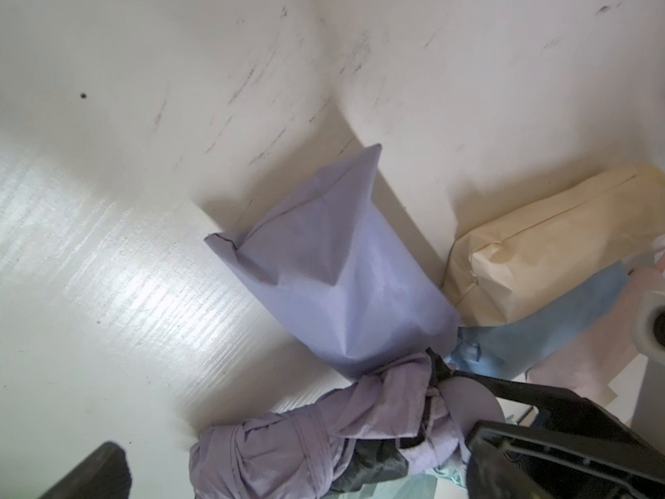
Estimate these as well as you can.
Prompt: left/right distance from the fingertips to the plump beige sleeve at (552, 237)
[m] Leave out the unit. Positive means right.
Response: +0.152

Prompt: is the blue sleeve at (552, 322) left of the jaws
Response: No

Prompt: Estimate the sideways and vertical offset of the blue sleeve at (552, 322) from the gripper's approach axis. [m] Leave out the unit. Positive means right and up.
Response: +0.191, -0.063

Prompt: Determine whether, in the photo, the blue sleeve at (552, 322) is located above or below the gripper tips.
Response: Above

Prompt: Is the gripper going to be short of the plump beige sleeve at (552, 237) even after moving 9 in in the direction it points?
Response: No

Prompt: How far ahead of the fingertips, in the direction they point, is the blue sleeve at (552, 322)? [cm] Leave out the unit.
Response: 14.9

